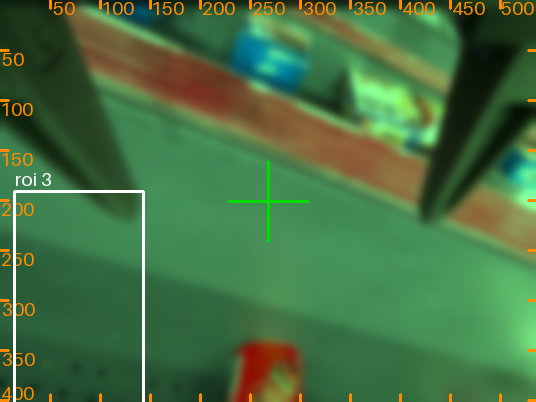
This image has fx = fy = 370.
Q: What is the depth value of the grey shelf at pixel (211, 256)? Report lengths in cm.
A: 31.7 cm
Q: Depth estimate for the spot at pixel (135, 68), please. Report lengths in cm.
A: 23.7 cm
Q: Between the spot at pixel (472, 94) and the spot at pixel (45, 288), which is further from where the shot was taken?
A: The spot at pixel (45, 288)
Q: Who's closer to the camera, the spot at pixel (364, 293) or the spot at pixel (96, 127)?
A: The spot at pixel (96, 127)
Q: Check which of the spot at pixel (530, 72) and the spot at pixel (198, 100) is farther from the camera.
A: The spot at pixel (198, 100)
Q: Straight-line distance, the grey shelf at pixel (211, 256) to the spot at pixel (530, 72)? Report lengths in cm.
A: 28.0 cm
